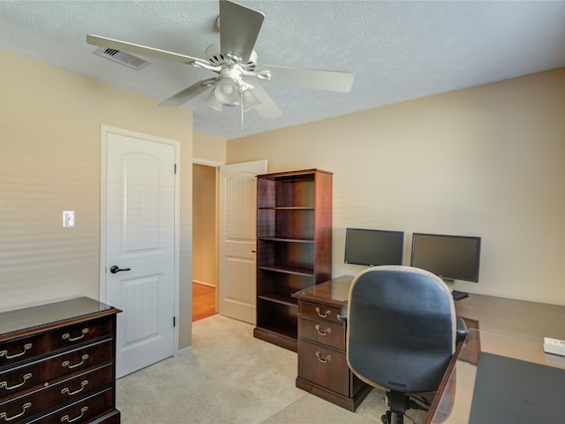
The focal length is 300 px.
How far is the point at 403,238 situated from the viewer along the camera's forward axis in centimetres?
257

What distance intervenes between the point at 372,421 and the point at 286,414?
587mm

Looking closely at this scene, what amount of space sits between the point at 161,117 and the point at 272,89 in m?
1.12

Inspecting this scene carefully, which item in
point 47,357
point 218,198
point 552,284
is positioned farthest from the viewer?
point 218,198

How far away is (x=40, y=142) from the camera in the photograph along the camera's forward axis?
2.14 m

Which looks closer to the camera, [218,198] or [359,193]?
[359,193]

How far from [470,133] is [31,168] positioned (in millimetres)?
3285

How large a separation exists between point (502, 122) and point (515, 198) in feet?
1.92

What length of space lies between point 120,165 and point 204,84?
1.39 metres

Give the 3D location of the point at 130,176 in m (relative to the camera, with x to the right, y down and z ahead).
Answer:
(-1.33, -0.31, 2.65)

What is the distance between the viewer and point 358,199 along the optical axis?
303cm

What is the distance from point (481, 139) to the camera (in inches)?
92.7

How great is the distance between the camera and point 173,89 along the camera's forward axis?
8.47ft

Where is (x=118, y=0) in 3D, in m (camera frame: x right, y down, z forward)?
(-0.80, -1.03, 1.47)

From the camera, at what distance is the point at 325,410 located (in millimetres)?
2158

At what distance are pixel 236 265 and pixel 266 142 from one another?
1629mm

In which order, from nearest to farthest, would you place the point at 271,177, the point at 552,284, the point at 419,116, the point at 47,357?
the point at 47,357
the point at 552,284
the point at 419,116
the point at 271,177

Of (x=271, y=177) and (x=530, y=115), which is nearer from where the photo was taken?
(x=530, y=115)

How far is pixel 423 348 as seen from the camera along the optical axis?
4.58 ft

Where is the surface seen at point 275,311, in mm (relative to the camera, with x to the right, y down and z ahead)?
(-89, 1200, 3644)

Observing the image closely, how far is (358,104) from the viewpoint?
282 centimetres

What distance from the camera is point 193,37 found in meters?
1.76

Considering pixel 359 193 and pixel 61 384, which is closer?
pixel 61 384
